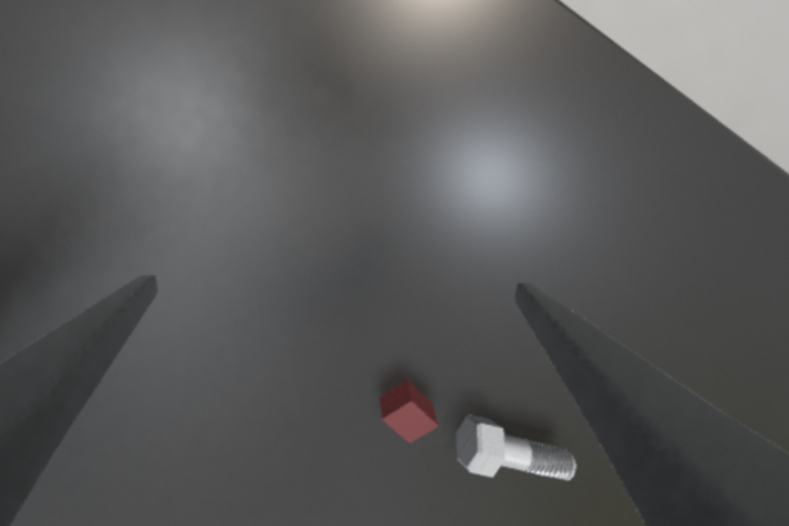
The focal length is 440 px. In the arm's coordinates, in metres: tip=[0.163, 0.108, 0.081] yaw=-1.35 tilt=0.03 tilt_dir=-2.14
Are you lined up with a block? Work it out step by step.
Block: pixel (407, 412)
Where the gripper would land: (333, 171)
Offset right in the image ≈ 0.049 m
Offset up in the image ≈ -0.151 m
Image right, in the arm's axes = (cos(yaw), sin(yaw)) = (cos(-1.35), sin(-1.35)) = (0.219, -0.976)
Image up, in the arm's axes = (-sin(yaw), cos(yaw)) = (0.976, 0.219)
Move = offset right × image right + offset up × image up = 0.049 × (0.219, -0.976) + (-0.151) × (0.976, 0.219) = (-0.137, -0.081) m
New position = tip + move = (0.163, 0.108) + (-0.137, -0.081) = (0.026, 0.027) m
Length of the move = √((-0.137)² + (-0.081)²) = 0.159 m
Lined up (within 0.02 m)? 0.159 ≥ 0.02, so no
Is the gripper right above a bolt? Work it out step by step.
Bolt: pixel (499, 448)
Where the gripper would land: (333, 171)
Offset right in the image ≈ 0.109 m
Offset up in the image ≈ -0.174 m
Image right, in the arm's axes = (cos(yaw), sin(yaw)) = (cos(-1.35), sin(-1.35)) = (0.219, -0.976)
Image up, in the arm's axes = (-sin(yaw), cos(yaw)) = (0.976, 0.219)
Move = offset right × image right + offset up × image up = 0.109 × (0.219, -0.976) + (-0.174) × (0.976, 0.219) = (-0.146, -0.144) m
New position = tip + move = (0.163, 0.108) + (-0.146, -0.144) = (0.017, -0.036) m
Length of the move = √((-0.146)² + (-0.144)²) = 0.205 m
Lined up (within 0.02 m)? 0.205 ≥ 0.02, so no
